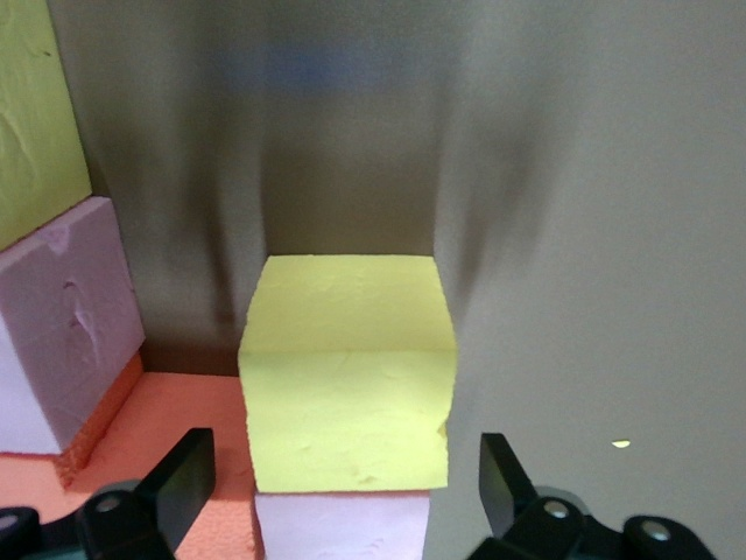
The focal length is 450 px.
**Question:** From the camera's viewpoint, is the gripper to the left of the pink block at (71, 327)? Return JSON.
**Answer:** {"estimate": false}

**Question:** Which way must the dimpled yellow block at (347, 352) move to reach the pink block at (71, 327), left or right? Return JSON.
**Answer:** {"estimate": "left"}

